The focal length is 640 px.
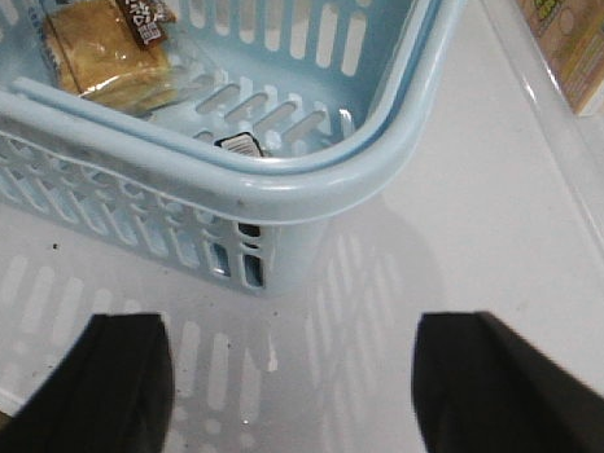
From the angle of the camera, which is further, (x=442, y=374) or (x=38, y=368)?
(x=38, y=368)

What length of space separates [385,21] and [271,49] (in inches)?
3.76

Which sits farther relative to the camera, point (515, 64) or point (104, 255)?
point (515, 64)

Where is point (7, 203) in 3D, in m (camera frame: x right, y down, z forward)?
(-0.185, -0.014, 0.396)

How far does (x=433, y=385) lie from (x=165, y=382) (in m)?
0.044

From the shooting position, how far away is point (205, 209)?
220 mm

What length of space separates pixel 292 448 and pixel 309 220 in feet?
0.583

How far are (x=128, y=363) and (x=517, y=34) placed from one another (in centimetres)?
48.5

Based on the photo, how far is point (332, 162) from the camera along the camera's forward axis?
0.214m

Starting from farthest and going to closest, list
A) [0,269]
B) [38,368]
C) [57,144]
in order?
1. [0,269]
2. [38,368]
3. [57,144]

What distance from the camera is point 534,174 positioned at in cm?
44.5

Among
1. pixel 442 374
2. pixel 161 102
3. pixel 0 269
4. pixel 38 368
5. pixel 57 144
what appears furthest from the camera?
pixel 161 102

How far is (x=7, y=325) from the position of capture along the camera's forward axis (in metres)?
0.371

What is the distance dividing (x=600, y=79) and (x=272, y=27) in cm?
22.1

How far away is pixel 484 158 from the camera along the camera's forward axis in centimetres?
44.8

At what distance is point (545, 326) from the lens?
39.3 cm

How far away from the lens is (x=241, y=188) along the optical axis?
0.207 metres

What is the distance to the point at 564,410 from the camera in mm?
82

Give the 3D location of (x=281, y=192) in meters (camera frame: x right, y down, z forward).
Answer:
(-0.007, -0.011, 0.208)

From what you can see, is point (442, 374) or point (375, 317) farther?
point (375, 317)

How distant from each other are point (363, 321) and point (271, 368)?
6.2 centimetres

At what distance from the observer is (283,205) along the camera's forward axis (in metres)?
0.212

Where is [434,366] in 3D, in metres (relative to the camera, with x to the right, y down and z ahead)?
(0.020, 0.022, 0.101)
